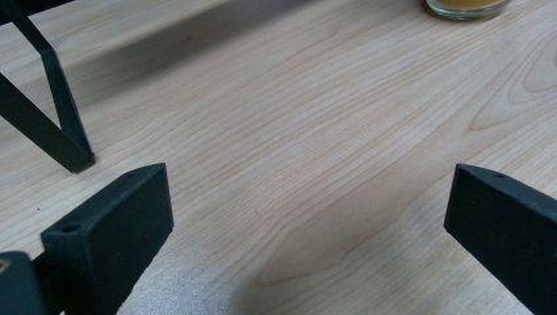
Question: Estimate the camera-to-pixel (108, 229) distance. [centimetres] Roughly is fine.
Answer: 6 cm

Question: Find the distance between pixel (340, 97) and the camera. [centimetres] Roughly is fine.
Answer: 16 cm

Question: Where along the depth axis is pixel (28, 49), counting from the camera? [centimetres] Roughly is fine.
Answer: 27 cm

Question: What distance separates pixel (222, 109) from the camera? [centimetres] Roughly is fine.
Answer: 17 cm

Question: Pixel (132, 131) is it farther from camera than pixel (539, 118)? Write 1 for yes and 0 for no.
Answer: 1

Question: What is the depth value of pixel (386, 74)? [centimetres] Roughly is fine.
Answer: 17 cm

